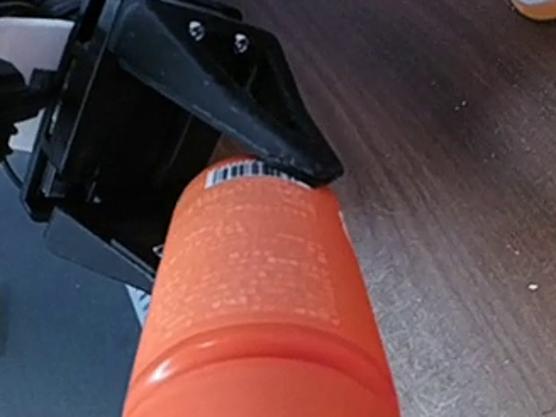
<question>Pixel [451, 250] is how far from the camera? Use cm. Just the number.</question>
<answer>36.0</answer>
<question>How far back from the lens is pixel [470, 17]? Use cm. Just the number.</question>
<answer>38.5</answer>
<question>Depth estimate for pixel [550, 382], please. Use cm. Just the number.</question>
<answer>30.5</answer>
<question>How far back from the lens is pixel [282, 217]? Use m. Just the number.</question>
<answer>0.130</answer>
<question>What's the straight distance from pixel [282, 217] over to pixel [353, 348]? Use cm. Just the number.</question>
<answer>4.3</answer>
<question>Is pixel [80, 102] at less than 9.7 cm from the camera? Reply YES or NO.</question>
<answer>NO</answer>
